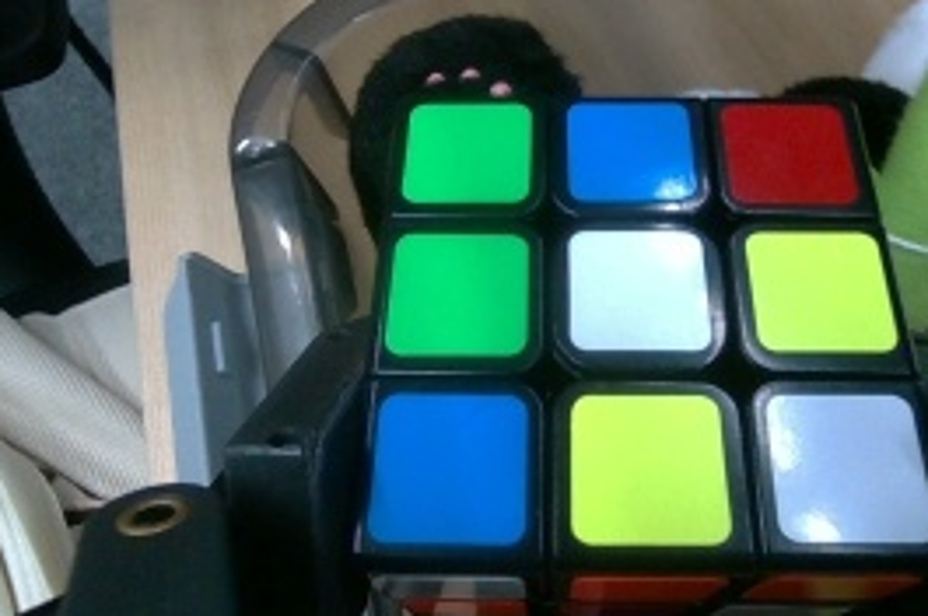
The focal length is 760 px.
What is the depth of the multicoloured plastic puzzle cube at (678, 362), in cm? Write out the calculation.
Actual size ≈ 5.7 cm
Opposite edges: (372, 362), (912, 362)
Size in the image = 912 - 372 = 540 px
Distance from the camera = focal length × actual size / size in the image = 760 × 5.7 / 540 = 8.0 cm
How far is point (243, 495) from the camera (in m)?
0.067
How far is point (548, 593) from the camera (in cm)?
8.1
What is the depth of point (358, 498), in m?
0.076
